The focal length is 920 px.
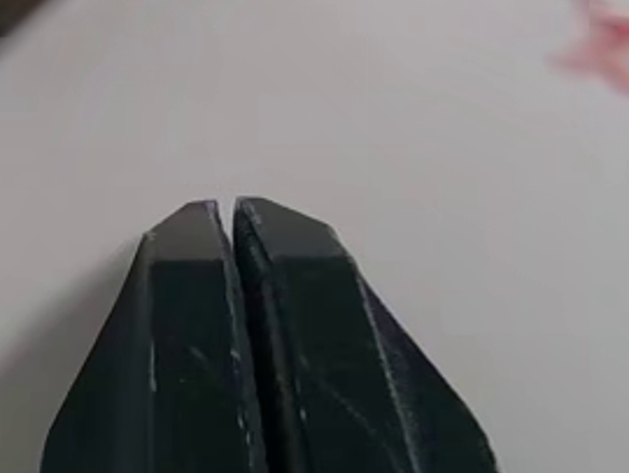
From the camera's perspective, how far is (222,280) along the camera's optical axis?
0.080m

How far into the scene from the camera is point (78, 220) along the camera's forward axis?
98mm

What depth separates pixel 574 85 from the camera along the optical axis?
124mm

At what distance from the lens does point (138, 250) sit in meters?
0.090

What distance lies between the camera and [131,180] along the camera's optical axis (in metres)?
0.102

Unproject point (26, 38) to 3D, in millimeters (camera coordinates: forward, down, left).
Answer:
(112, -25, 36)

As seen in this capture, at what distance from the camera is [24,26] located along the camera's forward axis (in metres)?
0.114

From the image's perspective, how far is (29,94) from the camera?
0.107m

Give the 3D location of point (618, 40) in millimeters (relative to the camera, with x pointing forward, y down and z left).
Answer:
(131, -27, -40)

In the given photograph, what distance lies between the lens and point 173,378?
68 mm

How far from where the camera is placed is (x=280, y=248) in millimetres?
84
